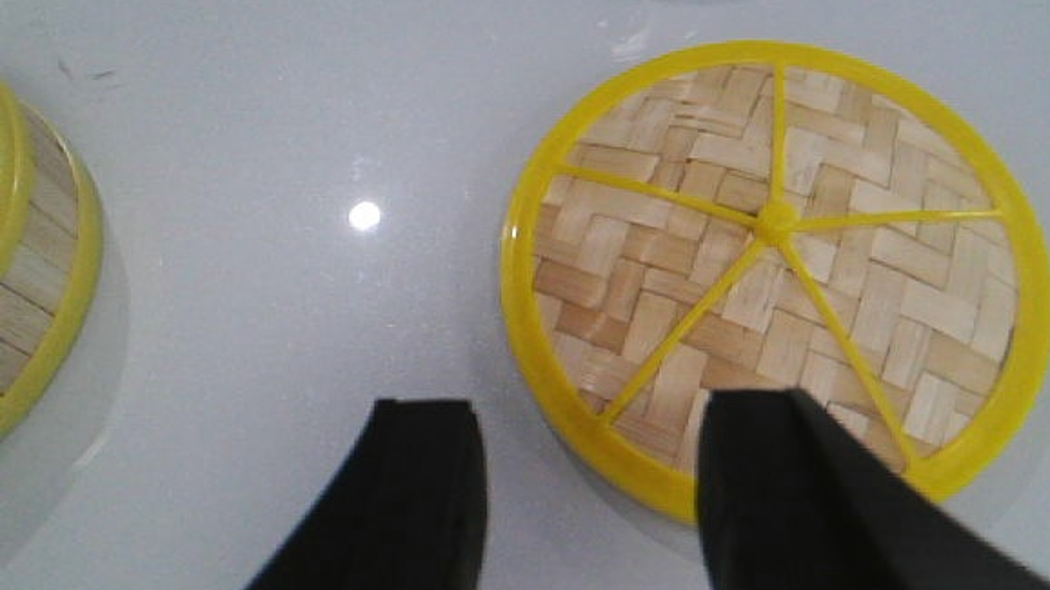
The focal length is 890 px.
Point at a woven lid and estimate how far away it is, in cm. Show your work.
Position in the image: (752, 213)
Edges: (503, 301), (1042, 250)
Span in pixels = sqrt((1042 - 503)^2 + (301 - 250)^2) = 541 px
Actual span ≈ 21.8 cm
Depth = focal length * actual span / span in pixels = 890 * 21.8 / 541 = 35.9 cm
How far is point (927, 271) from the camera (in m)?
0.35
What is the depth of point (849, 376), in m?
0.33
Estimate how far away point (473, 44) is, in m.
0.45
